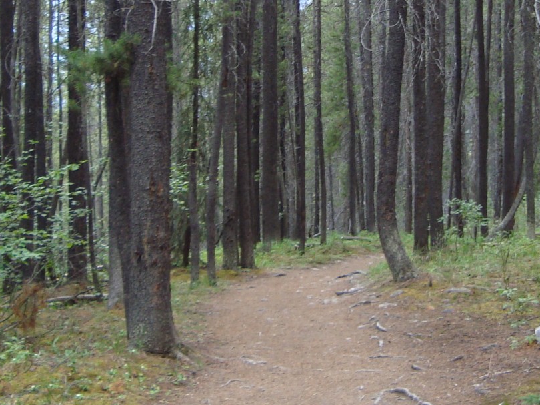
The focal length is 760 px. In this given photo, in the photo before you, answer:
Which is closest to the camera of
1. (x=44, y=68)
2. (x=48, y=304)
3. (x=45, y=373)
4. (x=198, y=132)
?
(x=45, y=373)

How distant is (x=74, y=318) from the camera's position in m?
11.9

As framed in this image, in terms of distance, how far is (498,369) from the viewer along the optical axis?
8.17 m

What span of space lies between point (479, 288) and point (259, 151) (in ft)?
46.0

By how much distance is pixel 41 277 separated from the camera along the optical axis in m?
15.6

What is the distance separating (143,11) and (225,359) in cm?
460

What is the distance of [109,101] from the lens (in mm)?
9971

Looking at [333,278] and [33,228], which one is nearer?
[33,228]

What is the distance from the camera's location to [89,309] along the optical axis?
514 inches

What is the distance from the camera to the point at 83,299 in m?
13.8

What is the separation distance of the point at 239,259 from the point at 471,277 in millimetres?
8465

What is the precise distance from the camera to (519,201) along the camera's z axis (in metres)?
18.1

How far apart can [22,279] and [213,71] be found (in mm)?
8142

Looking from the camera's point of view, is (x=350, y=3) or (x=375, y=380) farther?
(x=350, y=3)

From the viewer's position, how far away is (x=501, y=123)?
99.3 ft

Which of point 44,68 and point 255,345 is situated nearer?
point 255,345

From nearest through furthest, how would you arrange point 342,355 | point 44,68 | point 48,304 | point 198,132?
point 342,355
point 48,304
point 198,132
point 44,68

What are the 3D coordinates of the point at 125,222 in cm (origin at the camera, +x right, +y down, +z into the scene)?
(-202, 25, 1095)

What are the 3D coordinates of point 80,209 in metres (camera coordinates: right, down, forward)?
(-3.28, 0.09, 13.55)

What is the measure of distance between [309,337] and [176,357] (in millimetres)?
2549

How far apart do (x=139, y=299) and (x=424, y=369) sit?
348 cm

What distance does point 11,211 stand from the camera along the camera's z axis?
10.2 m

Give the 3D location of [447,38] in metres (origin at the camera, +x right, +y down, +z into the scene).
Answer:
(7.07, -6.52, 29.33)
